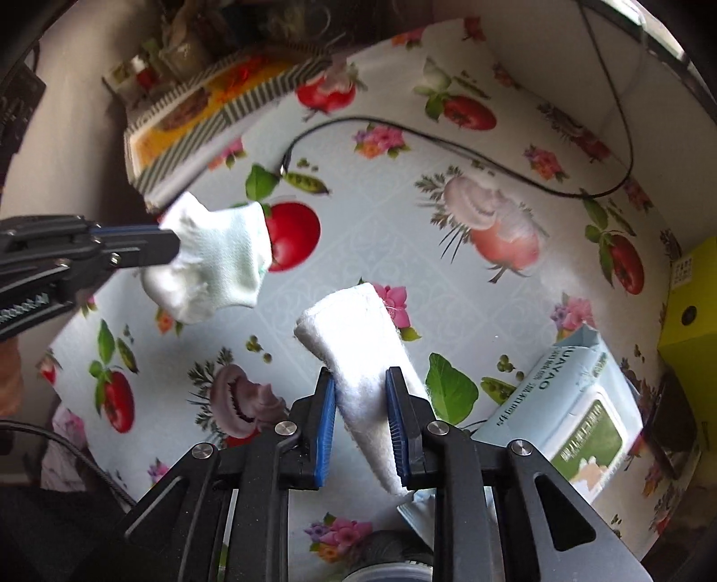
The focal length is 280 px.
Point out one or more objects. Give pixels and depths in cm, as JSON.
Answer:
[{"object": "tomato", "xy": [294, 235], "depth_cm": 21.9}]

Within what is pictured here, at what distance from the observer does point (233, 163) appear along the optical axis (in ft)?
0.805

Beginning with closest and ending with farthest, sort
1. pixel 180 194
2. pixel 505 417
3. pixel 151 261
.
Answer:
pixel 151 261, pixel 505 417, pixel 180 194

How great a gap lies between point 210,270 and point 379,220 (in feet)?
0.449

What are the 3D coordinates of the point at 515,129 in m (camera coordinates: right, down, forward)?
(0.183, -0.204, 0.235)

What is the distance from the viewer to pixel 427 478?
0.066 meters

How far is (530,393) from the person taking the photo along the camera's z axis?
0.141 metres

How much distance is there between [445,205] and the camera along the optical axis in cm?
21.3

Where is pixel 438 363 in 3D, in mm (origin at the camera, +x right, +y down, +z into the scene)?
(56, 41, 183)

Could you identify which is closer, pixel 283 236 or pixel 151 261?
pixel 151 261

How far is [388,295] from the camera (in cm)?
19.8

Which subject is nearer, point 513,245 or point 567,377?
point 567,377

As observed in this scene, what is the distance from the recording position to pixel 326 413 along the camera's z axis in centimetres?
8.9

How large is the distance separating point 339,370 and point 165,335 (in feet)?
0.653

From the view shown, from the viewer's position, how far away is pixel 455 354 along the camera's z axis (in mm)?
183

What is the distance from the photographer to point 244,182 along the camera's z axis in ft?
0.793

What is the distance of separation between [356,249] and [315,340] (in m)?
0.115

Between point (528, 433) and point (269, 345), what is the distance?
18.2cm
